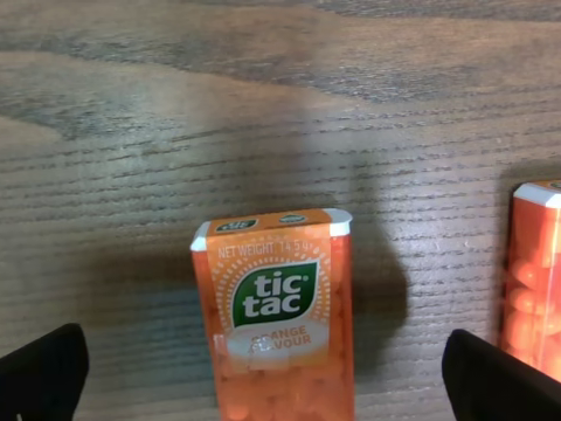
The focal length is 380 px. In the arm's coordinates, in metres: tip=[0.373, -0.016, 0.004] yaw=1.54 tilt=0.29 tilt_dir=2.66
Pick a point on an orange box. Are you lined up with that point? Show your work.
Orange box: at (277, 291)
Going straight down, the gripper lands at: (258, 351)
Error right in the image ≈ 0.005 m
Error up in the image ≈ 0.016 m
Image right, in the arm's axes = (cos(yaw), sin(yaw)) = (cos(1.54), sin(1.54)) = (0.031, 1.000)
Image up, in the arm's axes = (-sin(yaw), cos(yaw)) = (-1.000, 0.031)
Move = error right × image right + error up × image up = 0.005 × (0.031, 1.000) + 0.016 × (-1.000, 0.031) = (-0.016, 0.005) m
Goal = tip + move = (0.373, -0.016) + (-0.016, 0.005) = (0.357, -0.011) m
Distance to move = √((-0.016)² + 0.005²) = 0.017 m
Lined up (within 0.02 m)? 0.017 < 0.02, so yes
